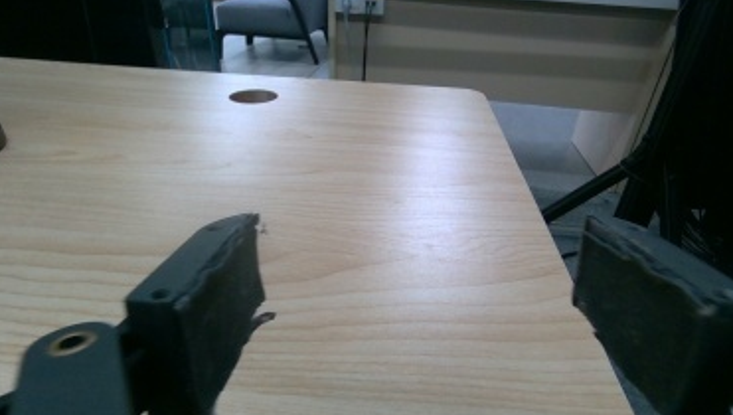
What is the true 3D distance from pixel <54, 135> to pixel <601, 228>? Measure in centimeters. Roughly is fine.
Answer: About 40 centimeters.
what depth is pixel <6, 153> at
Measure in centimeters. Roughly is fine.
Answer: About 32 centimeters.
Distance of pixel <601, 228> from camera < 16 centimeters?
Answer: Yes.
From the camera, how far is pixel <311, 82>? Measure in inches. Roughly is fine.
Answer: About 20 inches.
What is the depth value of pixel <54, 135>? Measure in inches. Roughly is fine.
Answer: About 14 inches.
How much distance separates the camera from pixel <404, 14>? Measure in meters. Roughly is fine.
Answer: About 1.51 meters.
